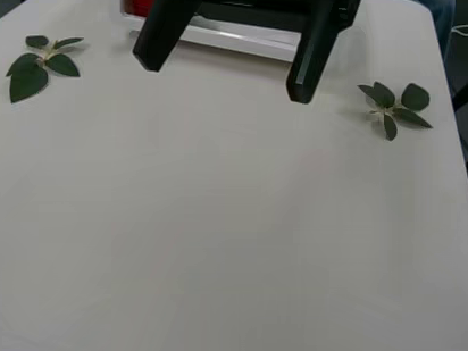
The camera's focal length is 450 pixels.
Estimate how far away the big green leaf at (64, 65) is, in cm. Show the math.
True span ~ 4.8 cm
Edges: (49, 59), (79, 71)
Apparent span = sqrt((79 - 49)**2 + (71 - 59)**2) = 32 px
Distance from the camera = focal length * true span / apparent span = 450 * 4.8 / 32 = 67.5 cm
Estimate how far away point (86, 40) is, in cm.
69.7
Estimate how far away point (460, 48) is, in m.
2.65
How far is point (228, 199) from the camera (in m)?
0.49
